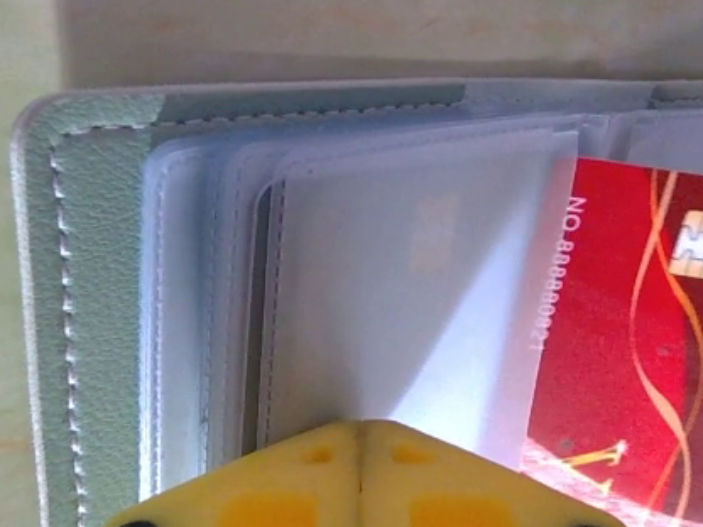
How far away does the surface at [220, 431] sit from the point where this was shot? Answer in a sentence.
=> I'd estimate 8.6 centimetres.
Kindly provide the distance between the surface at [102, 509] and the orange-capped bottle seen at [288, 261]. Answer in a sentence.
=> I can't answer that: there isn't an orange-capped bottle in the photo.
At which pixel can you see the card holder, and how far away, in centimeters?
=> [102, 311], 7.4 centimetres
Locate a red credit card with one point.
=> [658, 343]
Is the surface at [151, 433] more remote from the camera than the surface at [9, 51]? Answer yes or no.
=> yes
